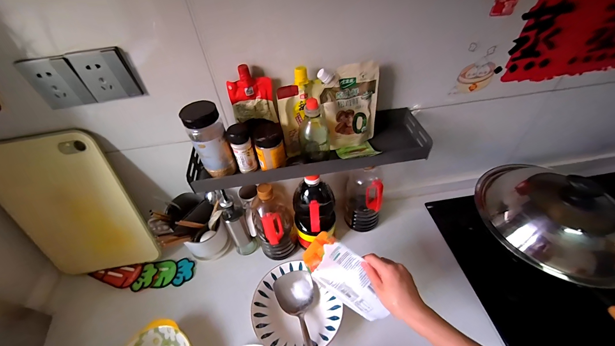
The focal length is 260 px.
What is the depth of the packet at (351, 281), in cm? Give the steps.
Endpoints: (309, 245), (390, 314)
Actual size ≈ 21.0 cm
Apparent size = sqrt((390 - 309)^2 + (314 - 245)^2) = 106 px
Depth = focal length * actual size / apparent size = 260 * 21.0 / 106 = 51.5 cm
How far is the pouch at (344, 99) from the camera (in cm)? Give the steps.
Endpoints: (348, 64), (348, 146)
Actual size ≈ 17.4 cm
Apparent size = 146 - 64 = 82 px
Depth = focal length * actual size / apparent size = 260 * 17.4 / 82 = 55.2 cm
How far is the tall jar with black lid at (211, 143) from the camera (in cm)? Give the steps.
Endpoints: (193, 102), (227, 175)
Actual size ≈ 15.9 cm
Apparent size = sqrt((227 - 193)^2 + (175 - 102)^2) = 81 px
Depth = focal length * actual size / apparent size = 260 * 15.9 / 81 = 51.0 cm
